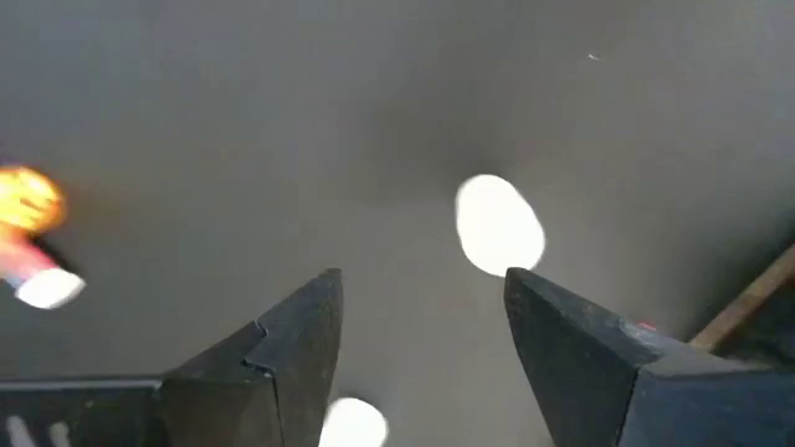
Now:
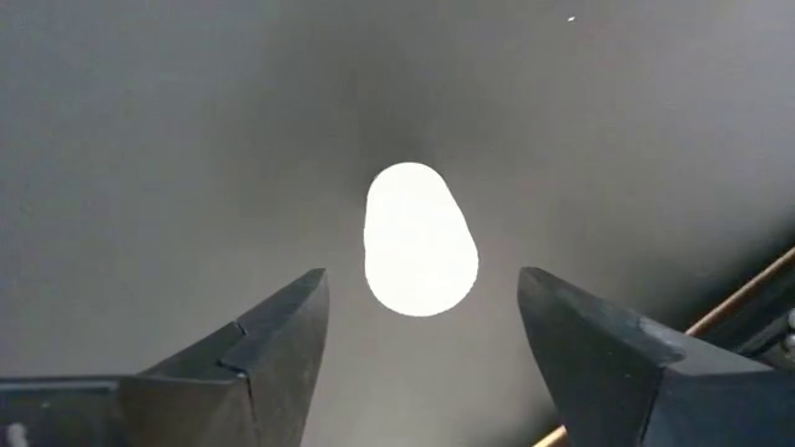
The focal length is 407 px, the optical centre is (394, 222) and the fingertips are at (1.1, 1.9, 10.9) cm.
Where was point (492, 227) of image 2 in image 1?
[559, 216]
